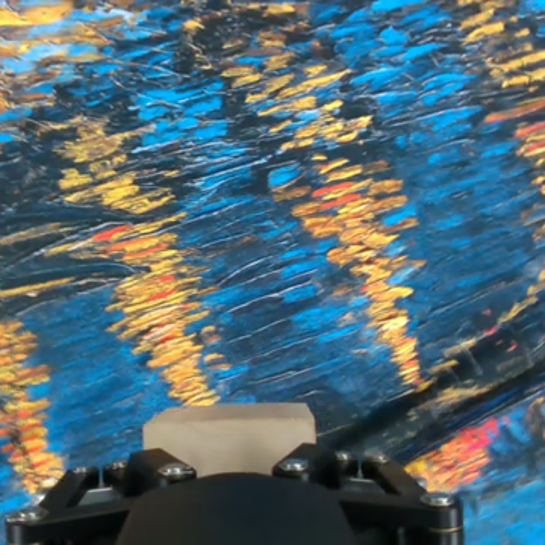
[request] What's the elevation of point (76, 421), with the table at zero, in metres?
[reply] Its height is 0.000 m.
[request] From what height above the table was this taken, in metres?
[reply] The camera is at 0.445 m.
